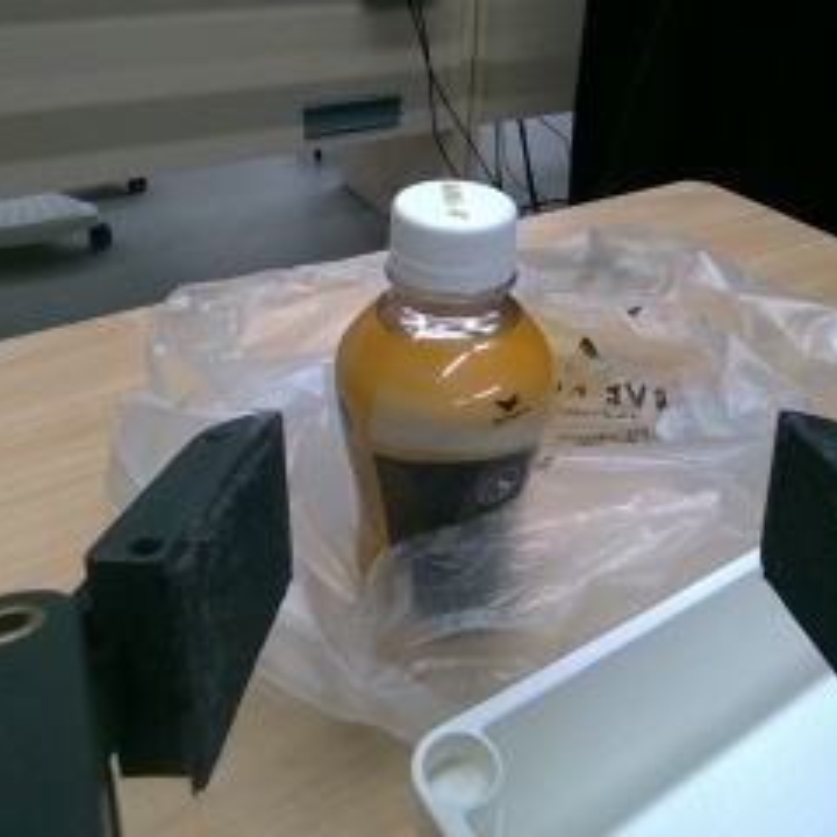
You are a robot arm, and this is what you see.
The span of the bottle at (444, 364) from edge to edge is 5cm.
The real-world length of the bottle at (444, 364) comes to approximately 8cm.
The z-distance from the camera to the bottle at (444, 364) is 18cm.
